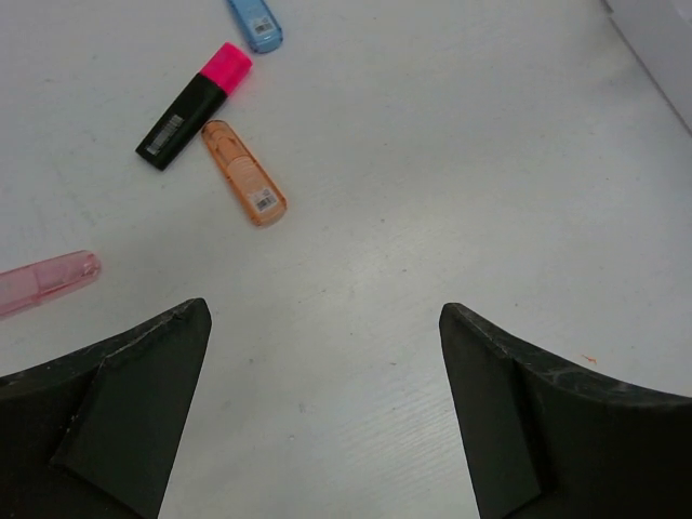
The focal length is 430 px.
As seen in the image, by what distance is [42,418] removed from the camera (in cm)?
6.9

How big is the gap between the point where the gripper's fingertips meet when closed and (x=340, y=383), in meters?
0.146

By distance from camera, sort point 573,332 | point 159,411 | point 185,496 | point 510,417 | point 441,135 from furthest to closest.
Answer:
point 441,135 > point 573,332 > point 185,496 > point 159,411 > point 510,417

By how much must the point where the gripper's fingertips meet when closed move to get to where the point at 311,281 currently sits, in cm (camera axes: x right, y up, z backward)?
(-1.2, 0.4, -14.3)

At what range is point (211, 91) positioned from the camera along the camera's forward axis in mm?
300

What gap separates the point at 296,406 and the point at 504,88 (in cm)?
28.4

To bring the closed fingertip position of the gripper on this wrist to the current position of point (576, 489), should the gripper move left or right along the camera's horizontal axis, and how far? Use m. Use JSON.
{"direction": "right", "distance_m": 0.043}

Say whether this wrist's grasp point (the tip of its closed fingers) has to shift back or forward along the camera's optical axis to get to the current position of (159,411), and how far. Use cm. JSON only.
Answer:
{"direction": "back", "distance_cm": 3.8}

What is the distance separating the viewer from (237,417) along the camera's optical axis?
0.897ft

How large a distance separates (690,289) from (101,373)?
14.76 inches

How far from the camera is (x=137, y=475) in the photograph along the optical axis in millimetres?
100

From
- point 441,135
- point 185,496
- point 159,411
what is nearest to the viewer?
point 159,411

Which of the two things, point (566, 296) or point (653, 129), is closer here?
point (566, 296)

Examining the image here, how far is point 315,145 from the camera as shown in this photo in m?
0.312

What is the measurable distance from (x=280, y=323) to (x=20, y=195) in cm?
20.5

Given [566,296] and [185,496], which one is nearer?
[185,496]

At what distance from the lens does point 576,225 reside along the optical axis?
0.310 meters

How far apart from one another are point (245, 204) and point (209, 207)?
30 mm

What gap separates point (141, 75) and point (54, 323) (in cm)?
19.0

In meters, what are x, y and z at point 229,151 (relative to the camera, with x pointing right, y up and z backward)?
(-0.075, 0.078, -0.295)

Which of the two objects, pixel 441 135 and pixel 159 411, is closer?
pixel 159 411

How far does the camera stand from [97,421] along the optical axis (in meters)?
0.084

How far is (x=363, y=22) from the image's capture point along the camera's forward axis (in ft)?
1.098

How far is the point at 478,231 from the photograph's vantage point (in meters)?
0.306

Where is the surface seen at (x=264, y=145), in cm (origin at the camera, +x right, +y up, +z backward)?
(-5.4, 8.6, -31.0)

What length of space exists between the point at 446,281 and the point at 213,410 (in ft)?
0.584

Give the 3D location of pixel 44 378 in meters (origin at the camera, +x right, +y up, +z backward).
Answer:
(-0.055, -0.022, -0.078)
